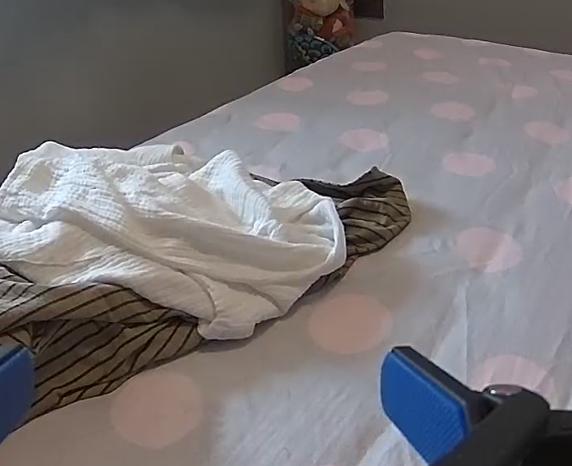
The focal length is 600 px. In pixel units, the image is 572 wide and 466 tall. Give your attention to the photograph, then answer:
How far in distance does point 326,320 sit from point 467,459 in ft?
1.474

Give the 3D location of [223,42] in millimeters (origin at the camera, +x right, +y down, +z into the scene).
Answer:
(-207, -654, 2050)

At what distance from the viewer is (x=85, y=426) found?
0.424 meters

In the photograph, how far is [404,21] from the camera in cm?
217.7

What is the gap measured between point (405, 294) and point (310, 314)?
8.8 centimetres

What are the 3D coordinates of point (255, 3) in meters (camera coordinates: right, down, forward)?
(-0.097, -0.827, 2.131)

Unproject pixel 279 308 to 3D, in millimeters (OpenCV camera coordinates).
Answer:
(-5, 64, 522)

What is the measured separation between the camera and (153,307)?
48.1 centimetres

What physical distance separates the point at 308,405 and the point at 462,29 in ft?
6.305

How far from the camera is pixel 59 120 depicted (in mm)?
1601

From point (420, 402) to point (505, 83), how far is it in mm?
1048

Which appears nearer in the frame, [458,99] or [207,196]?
[207,196]

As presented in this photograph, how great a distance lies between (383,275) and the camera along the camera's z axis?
1.878 ft

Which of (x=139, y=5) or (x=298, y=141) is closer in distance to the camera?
(x=298, y=141)

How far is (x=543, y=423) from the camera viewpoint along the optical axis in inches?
3.49

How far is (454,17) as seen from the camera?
6.739 feet

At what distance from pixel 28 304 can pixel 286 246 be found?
223mm

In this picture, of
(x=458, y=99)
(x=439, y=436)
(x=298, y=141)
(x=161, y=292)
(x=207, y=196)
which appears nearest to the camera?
(x=439, y=436)

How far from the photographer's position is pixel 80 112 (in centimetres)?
165.6

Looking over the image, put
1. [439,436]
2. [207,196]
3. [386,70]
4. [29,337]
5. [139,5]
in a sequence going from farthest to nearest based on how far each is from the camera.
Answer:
1. [139,5]
2. [386,70]
3. [207,196]
4. [29,337]
5. [439,436]

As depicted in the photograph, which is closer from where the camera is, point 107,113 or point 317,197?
point 317,197

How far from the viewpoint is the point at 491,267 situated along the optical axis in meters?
0.571

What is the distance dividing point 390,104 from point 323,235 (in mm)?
445
